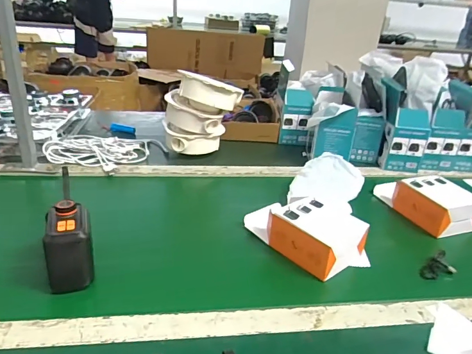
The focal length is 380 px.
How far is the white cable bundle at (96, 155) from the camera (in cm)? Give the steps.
Edges: (42, 149), (147, 157)
Physical span ≈ 24.4 cm
Apparent span = √((147 − 42)² + (157 − 149)²) = 105 px
Depth = focal length × physical span ÷ apparent span = 380 × 24.4 ÷ 105 = 88.3 cm
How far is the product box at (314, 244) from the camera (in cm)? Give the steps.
Edges: (275, 203), (370, 266)
Physical span ≈ 18.4 cm
Apparent span = √((370 − 275)² + (266 − 203)²) = 114 px
Depth = focal length × physical span ÷ apparent span = 380 × 18.4 ÷ 114 = 61.3 cm
